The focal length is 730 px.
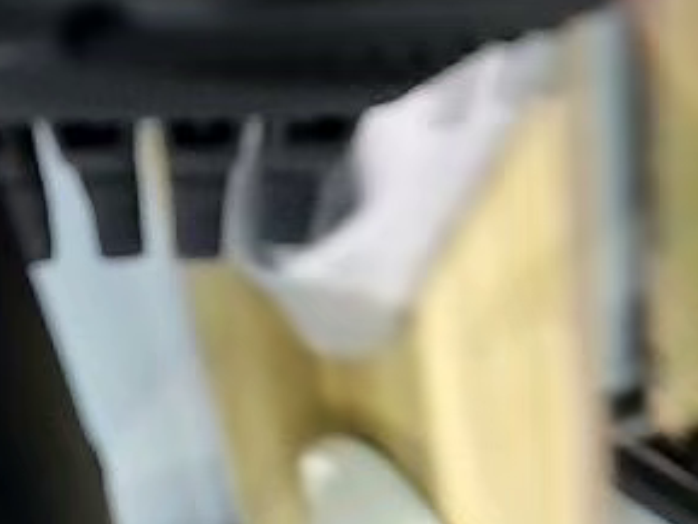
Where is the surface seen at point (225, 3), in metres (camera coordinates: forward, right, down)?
(0.056, -0.010, -0.020)

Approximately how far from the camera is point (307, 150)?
4.32 inches

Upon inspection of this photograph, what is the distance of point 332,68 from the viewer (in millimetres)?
71

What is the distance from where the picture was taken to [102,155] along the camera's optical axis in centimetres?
10.9

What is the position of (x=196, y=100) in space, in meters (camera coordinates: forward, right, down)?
(0.074, -0.016, -0.017)

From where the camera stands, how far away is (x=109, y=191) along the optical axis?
119mm

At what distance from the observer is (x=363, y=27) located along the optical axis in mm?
63

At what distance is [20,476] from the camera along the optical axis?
63 mm

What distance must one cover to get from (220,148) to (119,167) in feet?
0.057

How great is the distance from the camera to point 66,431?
0.069m

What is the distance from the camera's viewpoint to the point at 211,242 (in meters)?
0.139

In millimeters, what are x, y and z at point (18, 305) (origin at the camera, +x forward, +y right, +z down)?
(62, -30, 4)

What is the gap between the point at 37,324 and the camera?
0.066 meters
